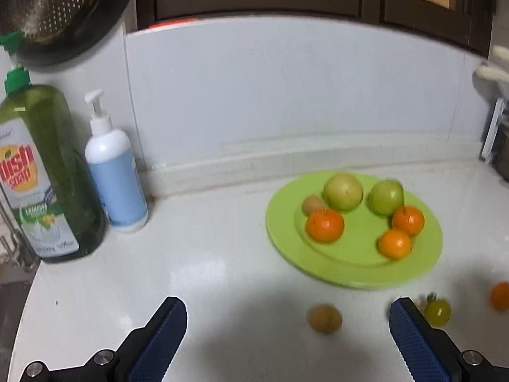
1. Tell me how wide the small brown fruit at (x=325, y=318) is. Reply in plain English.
Around 2.7 cm across.
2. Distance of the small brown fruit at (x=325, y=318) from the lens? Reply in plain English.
It's roughly 22.3 cm from the lens.
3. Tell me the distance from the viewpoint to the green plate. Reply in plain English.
Somewhere near 29.5 cm.
